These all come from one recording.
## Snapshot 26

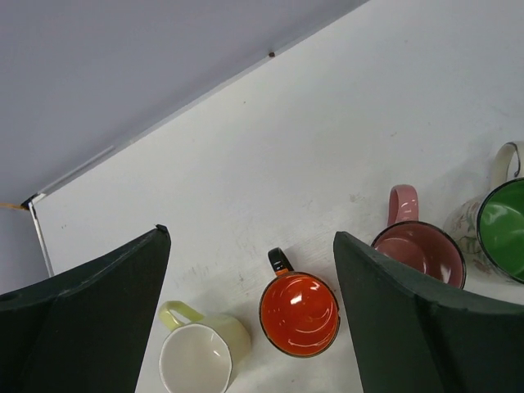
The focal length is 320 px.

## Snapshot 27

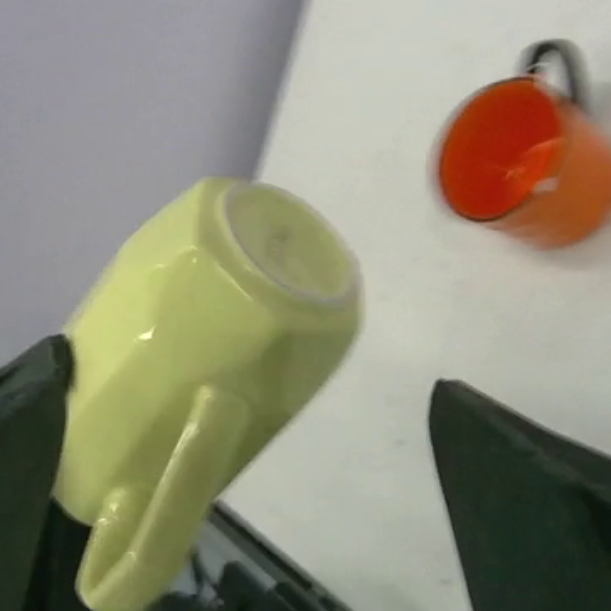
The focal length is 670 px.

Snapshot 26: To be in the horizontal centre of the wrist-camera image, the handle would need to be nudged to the left.
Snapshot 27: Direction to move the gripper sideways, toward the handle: left.
